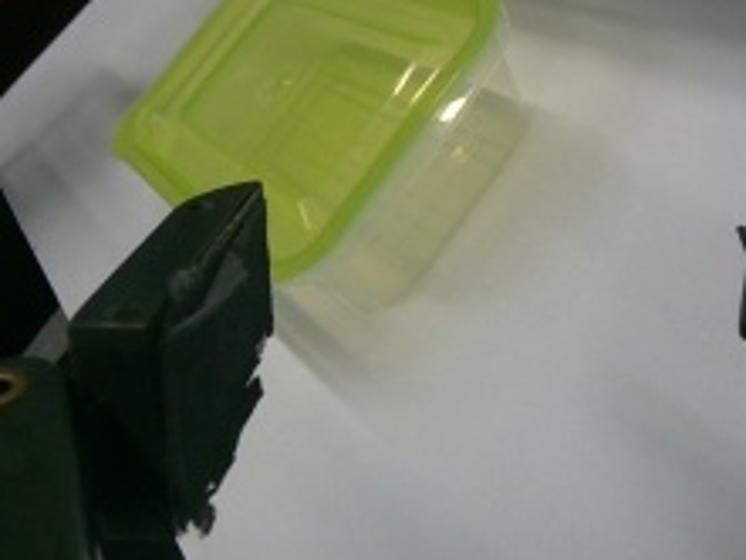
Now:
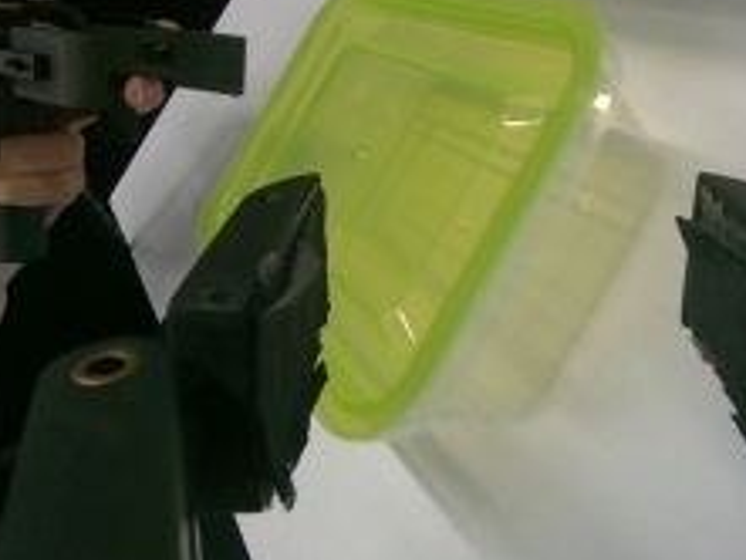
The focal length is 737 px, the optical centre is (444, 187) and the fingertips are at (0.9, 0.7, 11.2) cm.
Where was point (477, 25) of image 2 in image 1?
out of view
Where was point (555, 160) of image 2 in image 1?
[438, 111]
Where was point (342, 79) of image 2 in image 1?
[262, 30]
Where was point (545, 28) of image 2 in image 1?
out of view
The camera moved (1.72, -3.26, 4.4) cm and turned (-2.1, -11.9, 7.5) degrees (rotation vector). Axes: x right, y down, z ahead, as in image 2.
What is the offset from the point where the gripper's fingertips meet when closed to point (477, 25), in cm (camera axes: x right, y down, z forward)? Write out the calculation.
Same point in image 1: out of view, so can't triangulate
Depth by eye ≈ 19.6 cm
Right of the camera = (x − centre x) × depth / focal length = (477 − 444) × 19.6 / 737 = 0.9 cm
Down from the camera = (y − centre y) × depth / focal length = (25 − 187) × 19.6 / 737 = -4.3 cm
Offset = (right, down, depth) − fingertips = (0.9, -4.3, 19.6) − (0.9, 0.7, 11.2) = (0.0, -5.0, 8.4) cm
Is that point where the fingertips would close? no
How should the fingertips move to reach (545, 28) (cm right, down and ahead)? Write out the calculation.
Same point in image 1: out of view, so can't triangulate
Depth by eye ≈ 17.1 cm
Right of the camera = (x − centre x) × depth / focal length = (545 − 444) × 17.1 / 737 = 2.3 cm
Down from the camera = (y − centre y) × depth / focal length = (28 − 187) × 17.1 / 737 = -3.7 cm
Offset = (right, down, depth) − fingertips = (2.3, -3.7, 17.1) − (0.9, 0.7, 11.2) = (1.4, -4.4, 5.9) cm
Is that point where the fingertips would close? no
